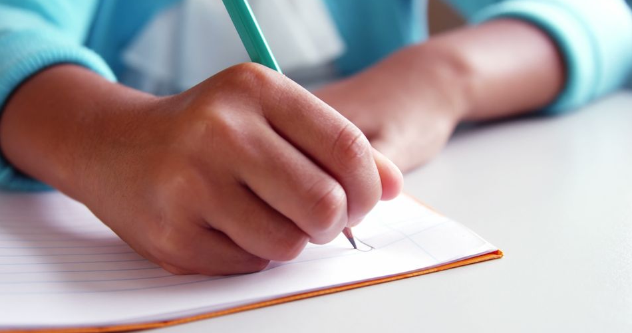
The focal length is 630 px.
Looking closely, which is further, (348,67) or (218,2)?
(348,67)

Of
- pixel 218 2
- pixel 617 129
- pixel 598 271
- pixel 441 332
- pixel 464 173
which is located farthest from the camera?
pixel 218 2

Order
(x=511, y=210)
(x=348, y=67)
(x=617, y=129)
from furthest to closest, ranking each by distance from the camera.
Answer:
1. (x=348, y=67)
2. (x=617, y=129)
3. (x=511, y=210)

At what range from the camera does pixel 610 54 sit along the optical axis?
57 centimetres

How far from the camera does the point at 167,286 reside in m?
0.26

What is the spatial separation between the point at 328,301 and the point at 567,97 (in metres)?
0.37

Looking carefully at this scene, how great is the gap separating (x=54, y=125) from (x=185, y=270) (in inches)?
5.4

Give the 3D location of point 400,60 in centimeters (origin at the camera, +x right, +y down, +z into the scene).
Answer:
(7, -8, 50)

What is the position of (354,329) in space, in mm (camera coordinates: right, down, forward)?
(14, 60, 231)

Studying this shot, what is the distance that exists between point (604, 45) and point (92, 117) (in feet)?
1.45

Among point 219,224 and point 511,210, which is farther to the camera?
point 511,210

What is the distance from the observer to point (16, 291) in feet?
0.81

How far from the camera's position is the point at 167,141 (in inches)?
10.4

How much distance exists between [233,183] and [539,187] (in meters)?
0.21

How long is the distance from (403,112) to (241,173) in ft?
0.72

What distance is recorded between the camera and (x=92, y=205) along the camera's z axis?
309 millimetres

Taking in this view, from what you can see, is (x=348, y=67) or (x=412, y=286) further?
(x=348, y=67)

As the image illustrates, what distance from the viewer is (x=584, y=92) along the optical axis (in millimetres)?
543

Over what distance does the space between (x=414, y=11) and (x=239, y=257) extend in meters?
0.57

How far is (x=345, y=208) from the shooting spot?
256 mm

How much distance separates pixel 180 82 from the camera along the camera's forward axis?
618 mm

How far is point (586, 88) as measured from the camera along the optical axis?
1.78ft

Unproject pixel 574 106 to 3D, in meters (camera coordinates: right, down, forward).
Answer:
(0.22, -0.05, 0.55)
